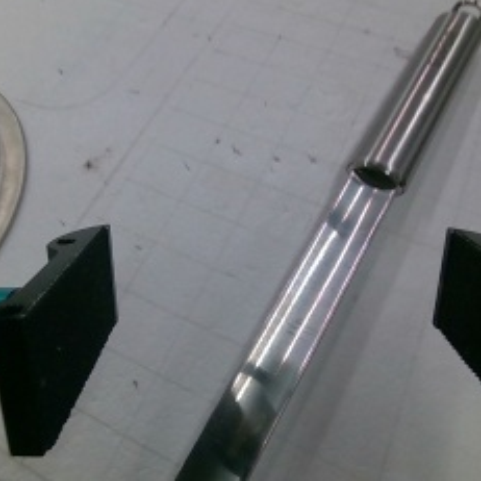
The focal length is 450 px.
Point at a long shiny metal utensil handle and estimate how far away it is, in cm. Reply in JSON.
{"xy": [223, 457], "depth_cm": 12.7}
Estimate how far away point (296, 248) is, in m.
0.159
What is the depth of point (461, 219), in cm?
16.2
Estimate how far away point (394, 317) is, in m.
0.146
